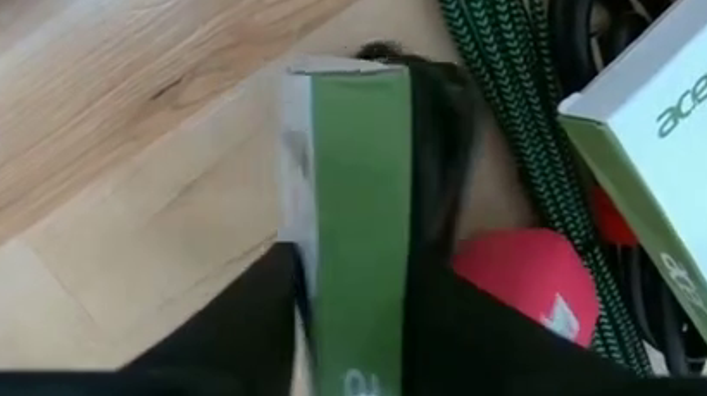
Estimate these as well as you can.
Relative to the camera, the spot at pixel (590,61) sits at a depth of 15.5cm.
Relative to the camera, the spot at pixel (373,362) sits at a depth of 8.8cm.
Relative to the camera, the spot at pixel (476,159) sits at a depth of 17.6cm.
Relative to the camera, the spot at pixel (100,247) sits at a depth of 16.7cm.
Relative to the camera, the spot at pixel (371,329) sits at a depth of 8.6cm.
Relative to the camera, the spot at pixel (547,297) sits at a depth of 13.8cm.
